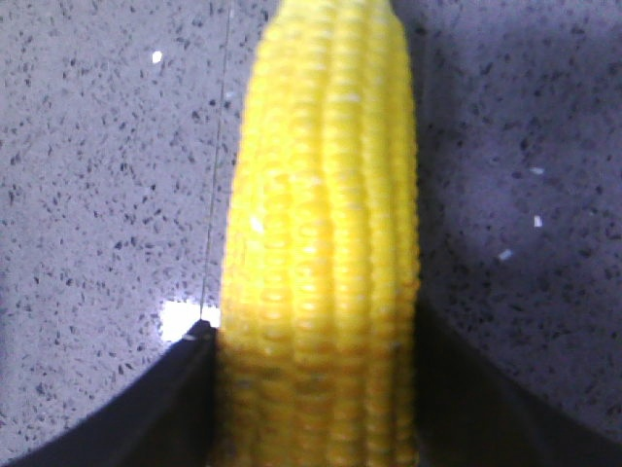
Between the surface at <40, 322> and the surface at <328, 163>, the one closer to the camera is the surface at <328, 163>.
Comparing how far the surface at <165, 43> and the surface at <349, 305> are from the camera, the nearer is the surface at <349, 305>.
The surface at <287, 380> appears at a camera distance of 9.6 centimeters.
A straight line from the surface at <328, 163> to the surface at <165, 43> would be 9.2 centimeters long.
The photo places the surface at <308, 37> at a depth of 10.8 centimeters.
